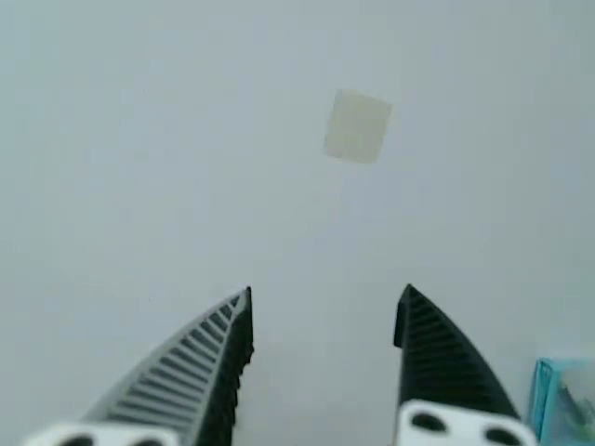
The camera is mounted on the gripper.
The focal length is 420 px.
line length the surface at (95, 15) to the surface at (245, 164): 14.9 centimetres
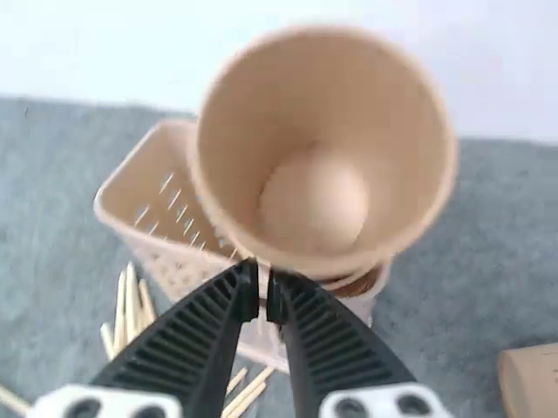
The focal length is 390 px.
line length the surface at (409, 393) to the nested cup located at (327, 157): 11.3 centimetres
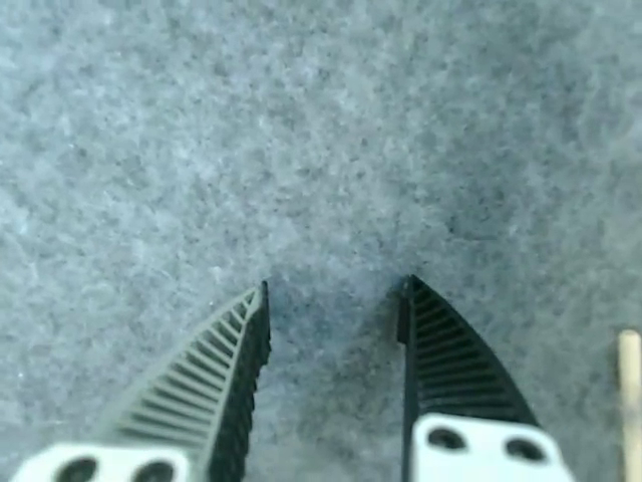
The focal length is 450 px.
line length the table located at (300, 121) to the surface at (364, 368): 7.1 centimetres
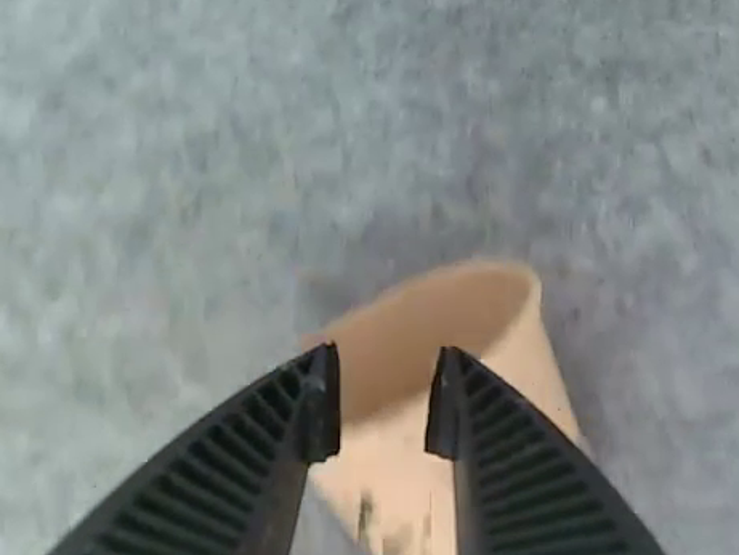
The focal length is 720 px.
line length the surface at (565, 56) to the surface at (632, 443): 11.5 centimetres
